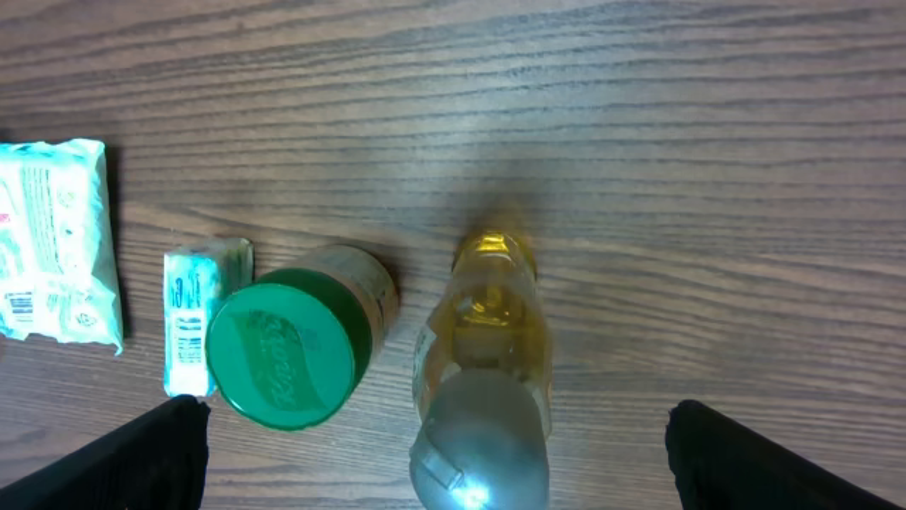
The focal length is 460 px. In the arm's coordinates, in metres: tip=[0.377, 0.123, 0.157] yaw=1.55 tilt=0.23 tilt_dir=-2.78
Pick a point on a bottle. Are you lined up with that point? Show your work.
Bottle: pixel (482, 312)
Spot straight below the gripper: (451, 400)
Gap right in the picture: about 0.006 m
Gap up in the picture: about 0.008 m
Picture right, in the arm's axes = (cos(yaw), sin(yaw)) = (cos(1.55), sin(1.55)) = (0.021, 1.000)
Picture up, in the arm's axes = (-sin(yaw), cos(yaw)) = (-1.000, 0.021)
Move = gap right * picture right + gap up * picture up = 0.006 * (0.021, 1.000) + 0.008 * (-1.000, 0.021) = (-0.008, 0.006) m
New position = tip + move = (0.377, 0.123) + (-0.008, 0.006) = (0.369, 0.129) m
Length of the move = sqrt((-0.008)^2 + 0.006^2) = 0.010 m
Lined up (within 0.02 m)? 0.010 < 0.02, so yes
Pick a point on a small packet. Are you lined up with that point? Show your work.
Small packet: pixel (186, 312)
Spot straight below the gripper: (451, 400)
Gap right in the picture: about -0.140 m
Gap up in the picture: about -0.023 m, ignoring height (the point only appears above the landing spot because of the viewpoint)
Picture right, in the arm's axes = (cos(yaw), sin(yaw)) = (cos(1.55), sin(1.55)) = (0.021, 1.000)
Picture up, in the arm's axes = (-sin(yaw), cos(yaw)) = (-1.000, 0.021)
Move = gap right * picture right + gap up * picture up = -0.140 * (0.021, 1.000) + (-0.023) * (-1.000, 0.021) = (0.020, -0.140) m
New position = tip + move = (0.377, 0.123) + (0.020, -0.140) = (0.397, -0.017) m
Length of the move = sqrt(0.020^2 + (-0.140)^2) = 0.141 m
Lined up (within 0.02 m)? 0.141 >= 0.02, so no
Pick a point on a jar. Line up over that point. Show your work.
Jar: pixel (283, 353)
Spot straight below the gripper: (451, 400)
Gap right in the picture: about -0.075 m
Gap up in the picture: about -0.027 m, ignoring height (the point only appears above the landing spot because of the viewpoint)
Picture right, in the arm's axes = (cos(yaw), sin(yaw)) = (cos(1.55), sin(1.55)) = (0.021, 1.000)
Picture up, in the arm's axes = (-sin(yaw), cos(yaw)) = (-1.000, 0.021)
Move = gap right * picture right + gap up * picture up = -0.075 * (0.021, 1.000) + (-0.027) * (-1.000, 0.021) = (0.025, -0.076) m
New position = tip + move = (0.377, 0.123) + (0.025, -0.076) = (0.402, 0.047) m
Length of the move = sqrt(0.025^2 + (-0.076)^2) = 0.080 m
Lined up before moving (within 0.02 m)? 0.080 >= 0.02, so no
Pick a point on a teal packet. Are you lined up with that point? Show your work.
Teal packet: pixel (51, 242)
Spot straight below the gripper: (451, 400)
Gap right in the picture: about -0.238 m
Gap up in the picture: about 0.004 m
Picture right, in the arm's axes = (cos(yaw), sin(yaw)) = (cos(1.55), sin(1.55)) = (0.021, 1.000)
Picture up, in the arm's axes = (-sin(yaw), cos(yaw)) = (-1.000, 0.021)
Move = gap right * picture right + gap up * picture up = -0.238 * (0.021, 1.000) + 0.004 * (-1.000, 0.021) = (-0.009, -0.238) m
New position = tip + move = (0.377, 0.123) + (-0.009, -0.238) = (0.368, -0.115) m
Length of the move = sqrt((-0.009)^2 + (-0.238)^2) = 0.238 m
Lined up (within 0.02 m)? 0.238 >= 0.02, so no
